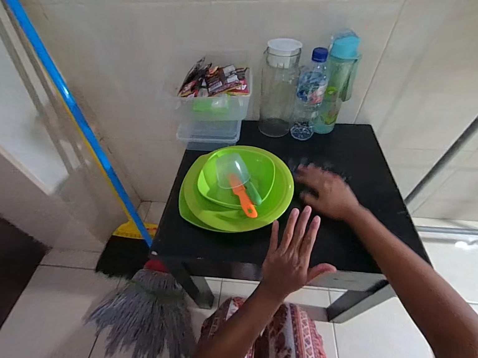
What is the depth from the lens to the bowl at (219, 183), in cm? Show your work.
Edges: (197, 177), (275, 177)
Physical size across the line of sight ≈ 16.9 cm
Size in the image = 275 − 197 = 78 px
Focal length ≈ 230 px
Distance = focal length × physical size ÷ size in the image = 230 × 16.9 ÷ 78 = 49.8 cm
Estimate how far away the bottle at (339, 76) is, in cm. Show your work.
Edges: (350, 30), (328, 133)
Physical size across the line of sight ≈ 25.6 cm
Size in the image = √((350 − 328)² + (133 − 30)²) = 105 px
Distance = focal length × physical size ÷ size in the image = 230 × 25.6 ÷ 105 = 56.1 cm
